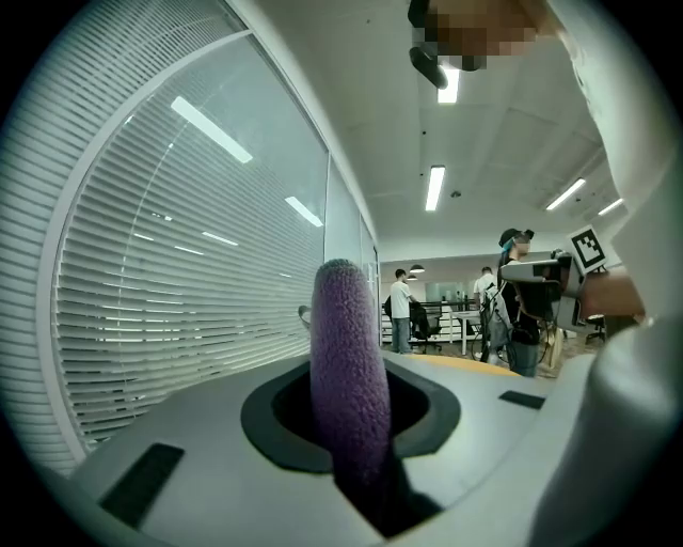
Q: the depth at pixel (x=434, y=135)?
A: Roughly 2.09 metres
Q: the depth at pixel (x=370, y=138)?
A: Roughly 2.20 metres
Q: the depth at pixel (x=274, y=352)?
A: Roughly 0.60 metres
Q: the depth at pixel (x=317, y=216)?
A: Roughly 1.05 metres
